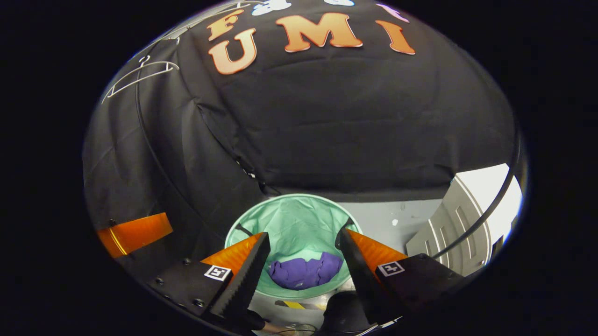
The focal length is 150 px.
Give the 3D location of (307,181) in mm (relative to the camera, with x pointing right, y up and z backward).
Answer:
(51, -79, -1082)

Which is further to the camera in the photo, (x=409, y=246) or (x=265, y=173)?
(x=265, y=173)

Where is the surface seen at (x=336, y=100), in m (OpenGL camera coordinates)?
(0.174, 0.398, -0.641)

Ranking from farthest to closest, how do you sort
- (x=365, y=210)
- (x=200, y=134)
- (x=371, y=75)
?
(x=365, y=210) > (x=200, y=134) > (x=371, y=75)

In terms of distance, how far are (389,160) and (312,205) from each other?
616 millimetres

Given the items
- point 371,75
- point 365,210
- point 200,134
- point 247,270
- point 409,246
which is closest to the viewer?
point 247,270

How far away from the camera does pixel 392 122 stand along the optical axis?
0.639 m

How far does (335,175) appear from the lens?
983 mm

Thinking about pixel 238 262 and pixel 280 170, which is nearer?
pixel 238 262

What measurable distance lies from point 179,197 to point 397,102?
130.6 cm

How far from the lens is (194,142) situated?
73.8cm

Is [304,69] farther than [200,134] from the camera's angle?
No

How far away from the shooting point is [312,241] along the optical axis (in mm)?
596

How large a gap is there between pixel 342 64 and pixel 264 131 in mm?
615

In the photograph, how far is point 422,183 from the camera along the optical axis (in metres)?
0.852

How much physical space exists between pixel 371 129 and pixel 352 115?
134mm

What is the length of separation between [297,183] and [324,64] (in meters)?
0.907

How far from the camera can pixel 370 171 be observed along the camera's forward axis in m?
0.898

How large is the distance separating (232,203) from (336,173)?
0.747 meters

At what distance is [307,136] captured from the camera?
0.821m

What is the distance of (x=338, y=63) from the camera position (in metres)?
0.497

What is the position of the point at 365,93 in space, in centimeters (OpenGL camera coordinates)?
(31.2, 43.2, -57.5)

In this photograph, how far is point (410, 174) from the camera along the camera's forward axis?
83.0cm
